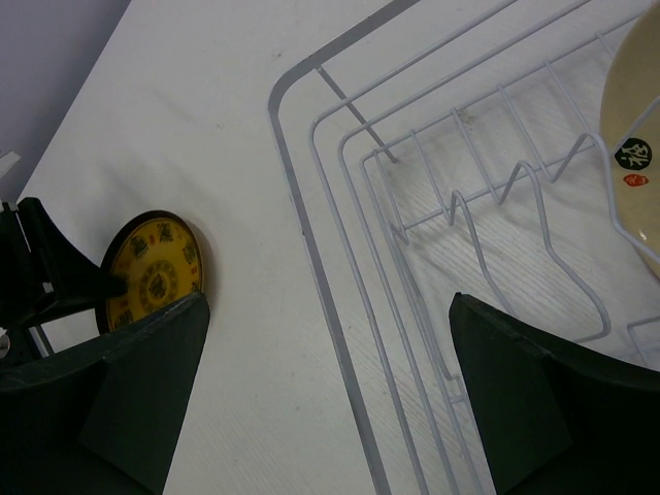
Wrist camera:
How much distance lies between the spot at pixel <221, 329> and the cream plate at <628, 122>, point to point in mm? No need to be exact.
Approximately 317 mm

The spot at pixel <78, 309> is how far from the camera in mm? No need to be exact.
Approximately 377 mm

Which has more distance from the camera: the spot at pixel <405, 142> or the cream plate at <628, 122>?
The spot at pixel <405, 142>

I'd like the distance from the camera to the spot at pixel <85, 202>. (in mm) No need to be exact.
Approximately 489 mm

